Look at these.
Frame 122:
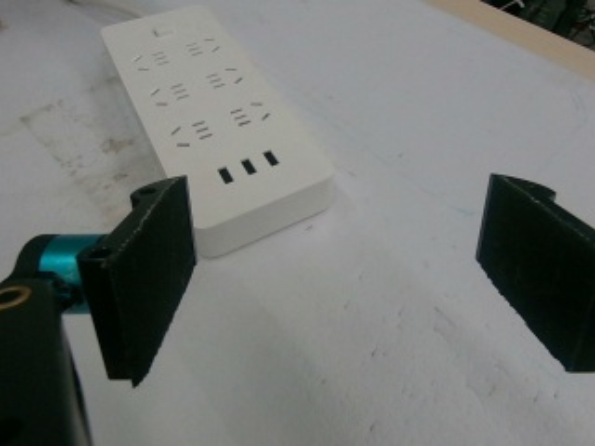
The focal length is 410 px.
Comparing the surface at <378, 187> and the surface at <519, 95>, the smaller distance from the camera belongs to the surface at <378, 187>.
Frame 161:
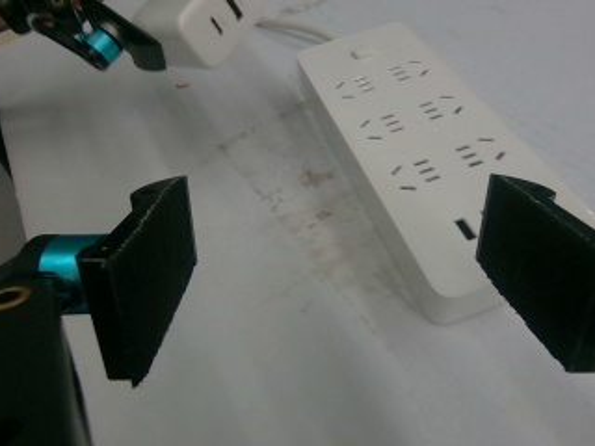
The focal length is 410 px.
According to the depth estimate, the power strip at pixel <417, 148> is 22 cm from the camera.
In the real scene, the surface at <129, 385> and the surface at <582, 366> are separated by 19 cm, point to point.
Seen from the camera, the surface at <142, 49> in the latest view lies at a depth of 19 cm.
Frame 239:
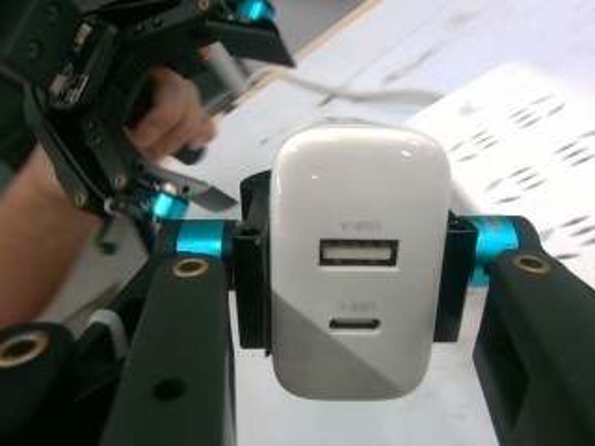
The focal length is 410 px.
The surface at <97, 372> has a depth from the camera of 6 cm.
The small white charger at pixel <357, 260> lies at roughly 8 cm from the camera.
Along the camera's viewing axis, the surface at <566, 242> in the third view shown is 17 cm out.
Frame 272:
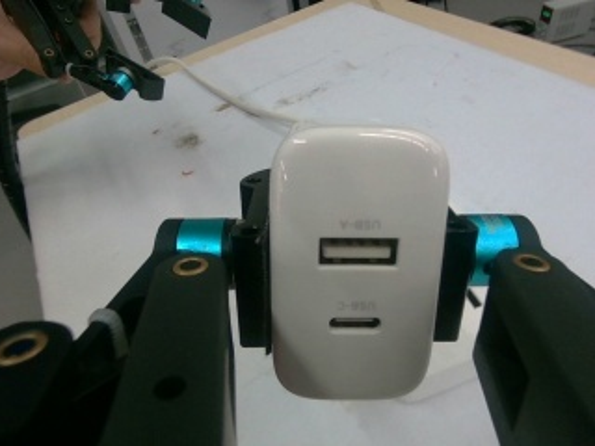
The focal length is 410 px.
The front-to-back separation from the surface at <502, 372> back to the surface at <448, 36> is 42 cm.
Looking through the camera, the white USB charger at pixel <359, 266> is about 8 cm away.
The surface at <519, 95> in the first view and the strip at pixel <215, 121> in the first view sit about 24 cm from each other.
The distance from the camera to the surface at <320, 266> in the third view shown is 8 cm.
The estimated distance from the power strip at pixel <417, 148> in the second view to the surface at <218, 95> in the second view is 18 cm.
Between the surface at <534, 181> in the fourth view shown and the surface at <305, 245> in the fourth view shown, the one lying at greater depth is the surface at <534, 181> in the fourth view shown.
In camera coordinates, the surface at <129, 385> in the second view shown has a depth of 20 cm.
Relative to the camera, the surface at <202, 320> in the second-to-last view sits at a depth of 6 cm.
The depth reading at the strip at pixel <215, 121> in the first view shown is 25 cm.
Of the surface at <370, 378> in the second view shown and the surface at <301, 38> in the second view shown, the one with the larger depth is the surface at <301, 38> in the second view shown.
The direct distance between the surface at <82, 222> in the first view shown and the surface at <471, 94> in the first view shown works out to 29 cm.
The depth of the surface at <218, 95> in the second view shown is 33 cm.
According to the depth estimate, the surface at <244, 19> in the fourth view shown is 163 cm from the camera.
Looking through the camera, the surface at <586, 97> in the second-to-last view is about 26 cm away.
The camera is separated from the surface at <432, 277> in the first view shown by 22 cm.
